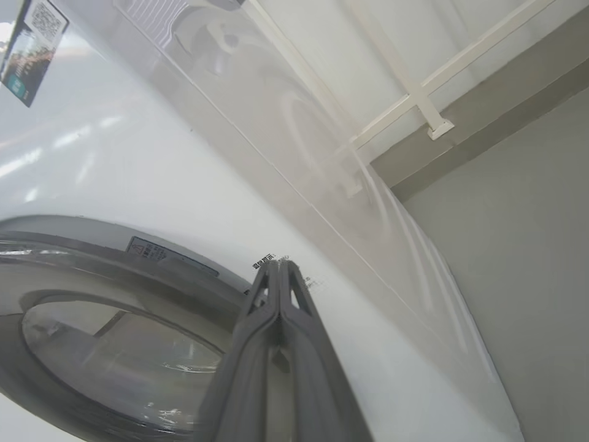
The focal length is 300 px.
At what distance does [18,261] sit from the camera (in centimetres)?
17.7

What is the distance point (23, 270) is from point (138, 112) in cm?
13.5

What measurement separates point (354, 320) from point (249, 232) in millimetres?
100

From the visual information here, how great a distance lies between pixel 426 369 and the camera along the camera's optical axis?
9.79 inches

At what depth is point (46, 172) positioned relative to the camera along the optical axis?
18.1cm

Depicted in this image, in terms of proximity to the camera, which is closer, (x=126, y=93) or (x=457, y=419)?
(x=126, y=93)

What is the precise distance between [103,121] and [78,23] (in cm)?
4.7

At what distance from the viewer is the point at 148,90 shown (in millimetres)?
146

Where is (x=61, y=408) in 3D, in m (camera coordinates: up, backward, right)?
(-0.233, -0.345, -0.289)

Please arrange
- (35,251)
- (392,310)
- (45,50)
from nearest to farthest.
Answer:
(45,50) < (35,251) < (392,310)

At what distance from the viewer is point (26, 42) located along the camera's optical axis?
13.7 cm

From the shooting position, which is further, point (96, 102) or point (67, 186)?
point (67, 186)

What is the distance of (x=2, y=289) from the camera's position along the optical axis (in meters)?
0.204

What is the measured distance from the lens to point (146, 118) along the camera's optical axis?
0.504ft

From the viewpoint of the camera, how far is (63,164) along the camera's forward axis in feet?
0.578

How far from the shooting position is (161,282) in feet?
0.587

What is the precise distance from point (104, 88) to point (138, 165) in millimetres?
43

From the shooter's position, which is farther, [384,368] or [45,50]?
[384,368]

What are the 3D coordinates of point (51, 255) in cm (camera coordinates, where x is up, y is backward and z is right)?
(-2.2, -17.4, -15.0)

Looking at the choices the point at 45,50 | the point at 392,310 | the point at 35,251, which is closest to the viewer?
the point at 45,50

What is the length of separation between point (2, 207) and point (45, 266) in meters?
0.074

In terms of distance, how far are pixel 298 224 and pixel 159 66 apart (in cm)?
12.0

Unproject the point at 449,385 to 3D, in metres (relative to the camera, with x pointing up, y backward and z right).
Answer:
(-0.137, -0.259, 0.128)
